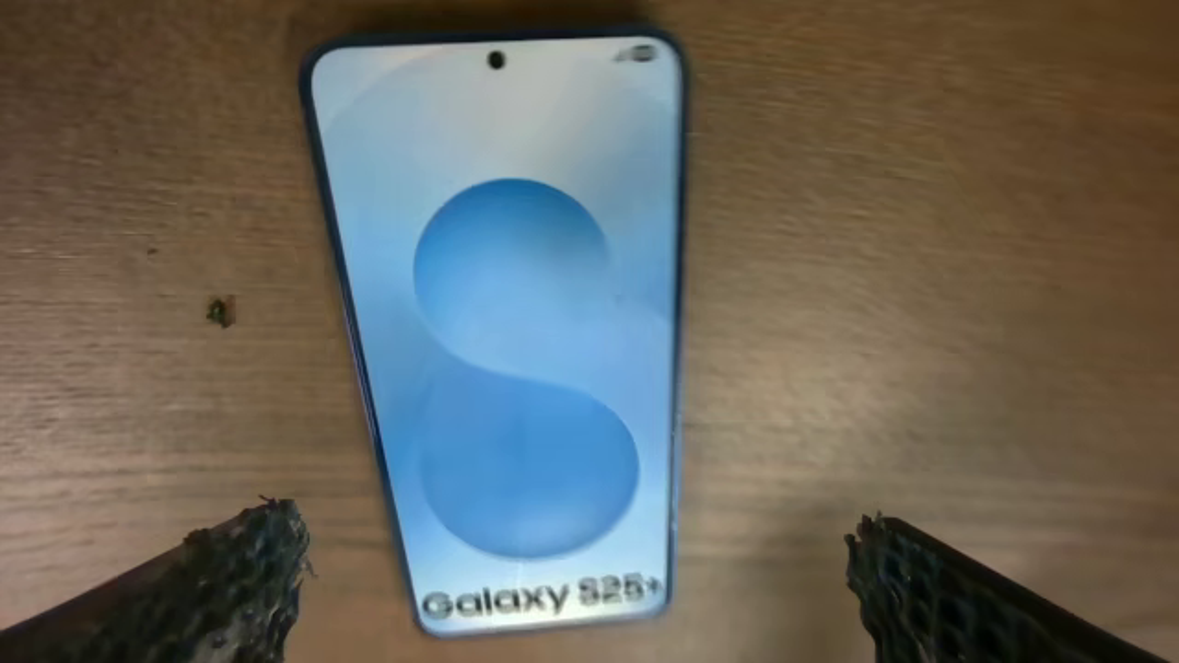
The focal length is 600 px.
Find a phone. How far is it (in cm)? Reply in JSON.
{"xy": [498, 140], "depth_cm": 12.2}
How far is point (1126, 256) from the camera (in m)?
0.16
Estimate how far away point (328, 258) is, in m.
0.14
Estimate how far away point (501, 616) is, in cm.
17.3
